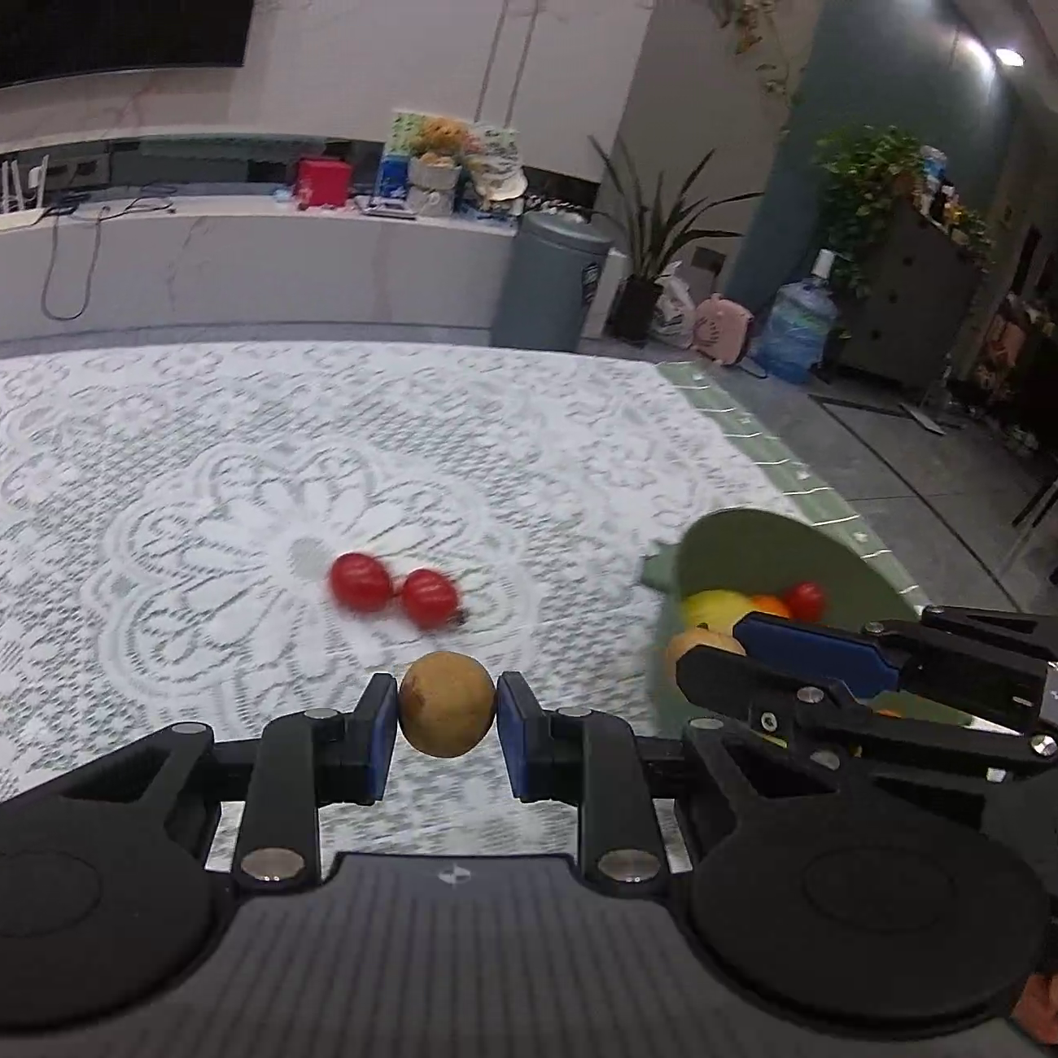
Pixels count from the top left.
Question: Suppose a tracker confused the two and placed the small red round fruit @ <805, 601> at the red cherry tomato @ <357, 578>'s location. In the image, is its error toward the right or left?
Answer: Left.

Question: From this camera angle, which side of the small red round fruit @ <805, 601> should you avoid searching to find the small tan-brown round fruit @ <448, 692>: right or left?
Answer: Right.

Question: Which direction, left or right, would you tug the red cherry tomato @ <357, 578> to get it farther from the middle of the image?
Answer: Left.

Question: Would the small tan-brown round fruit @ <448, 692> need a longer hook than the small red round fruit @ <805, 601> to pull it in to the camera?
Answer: No.

